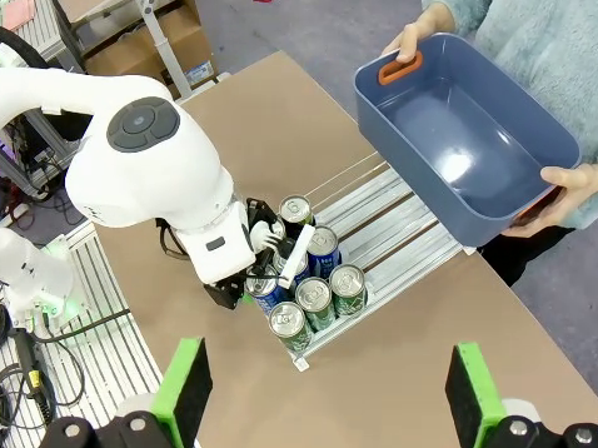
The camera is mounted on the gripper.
From the lens, the dark blue rectangular plastic bin at x=463, y=139 is about 61.7 cm away.
Measured from the camera, the spot at pixel x=302, y=5 sits behind the lanes at x=392, y=220 by 166.7 cm.
The spot at pixel x=352, y=65 is at a depth of 221.4 cm.
From the lens, the spot at pixel x=265, y=38 is about 239.0 cm away.
